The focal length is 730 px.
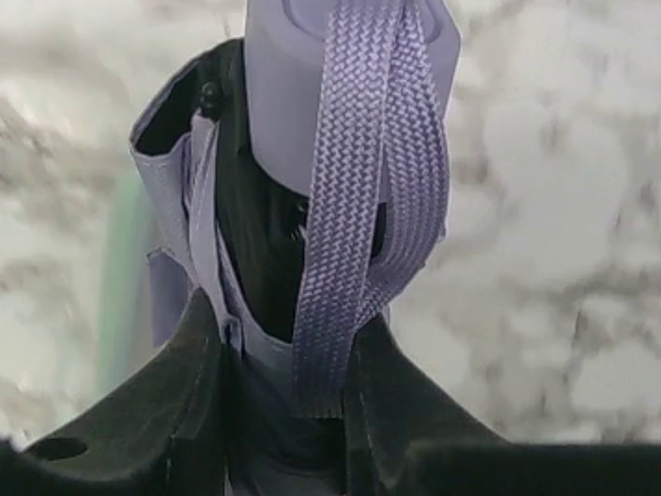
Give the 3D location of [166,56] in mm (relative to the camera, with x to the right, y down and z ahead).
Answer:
(-74, -87, 326)

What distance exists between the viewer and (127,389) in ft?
0.313

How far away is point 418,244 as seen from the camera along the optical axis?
0.100 m

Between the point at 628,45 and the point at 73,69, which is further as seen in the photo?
the point at 628,45

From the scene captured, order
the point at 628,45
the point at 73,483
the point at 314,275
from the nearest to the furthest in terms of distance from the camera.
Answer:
the point at 73,483 → the point at 314,275 → the point at 628,45

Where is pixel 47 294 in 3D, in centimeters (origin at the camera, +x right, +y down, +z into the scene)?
(-13.0, 2.1, 33.5)

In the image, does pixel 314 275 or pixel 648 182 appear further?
pixel 648 182

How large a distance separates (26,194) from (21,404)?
9.8 centimetres

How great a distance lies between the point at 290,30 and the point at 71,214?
10.44 inches

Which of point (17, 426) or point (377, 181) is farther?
point (17, 426)

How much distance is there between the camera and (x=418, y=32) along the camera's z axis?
0.282ft

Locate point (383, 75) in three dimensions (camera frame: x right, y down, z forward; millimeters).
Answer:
(6, -20, 85)

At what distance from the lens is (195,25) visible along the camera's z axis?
325 mm

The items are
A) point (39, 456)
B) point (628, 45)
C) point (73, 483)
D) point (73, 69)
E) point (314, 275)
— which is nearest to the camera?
point (73, 483)

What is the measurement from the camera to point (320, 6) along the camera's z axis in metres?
0.093

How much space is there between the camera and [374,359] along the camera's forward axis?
0.345ft

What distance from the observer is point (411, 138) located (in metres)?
0.090

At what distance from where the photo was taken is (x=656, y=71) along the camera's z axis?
0.358 meters

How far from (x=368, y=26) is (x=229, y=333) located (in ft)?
0.182

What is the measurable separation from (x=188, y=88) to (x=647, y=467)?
104mm

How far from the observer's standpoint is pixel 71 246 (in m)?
0.333

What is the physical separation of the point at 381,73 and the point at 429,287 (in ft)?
0.919
